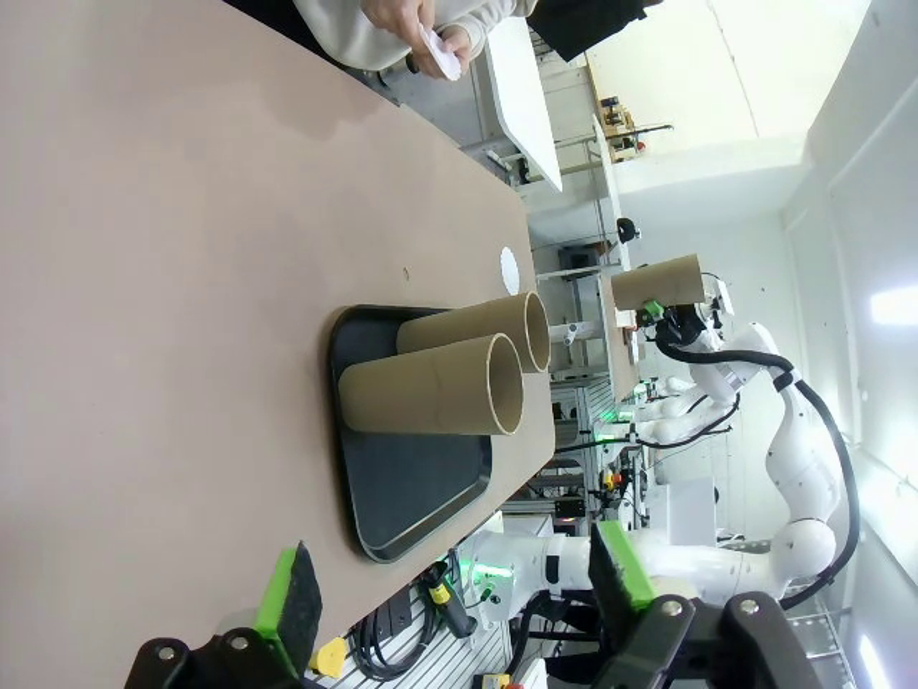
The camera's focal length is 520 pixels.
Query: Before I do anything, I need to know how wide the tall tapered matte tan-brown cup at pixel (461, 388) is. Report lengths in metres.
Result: roughly 0.071 m
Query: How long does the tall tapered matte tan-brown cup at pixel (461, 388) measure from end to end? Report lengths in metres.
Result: Best guess, 0.170 m.
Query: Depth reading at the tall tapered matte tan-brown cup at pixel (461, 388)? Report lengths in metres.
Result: 0.410 m or so.
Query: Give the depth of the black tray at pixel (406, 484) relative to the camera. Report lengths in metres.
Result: Roughly 0.569 m from the viewpoint.
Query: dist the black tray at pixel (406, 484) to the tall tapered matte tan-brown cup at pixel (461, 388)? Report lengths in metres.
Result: Just about 0.209 m.
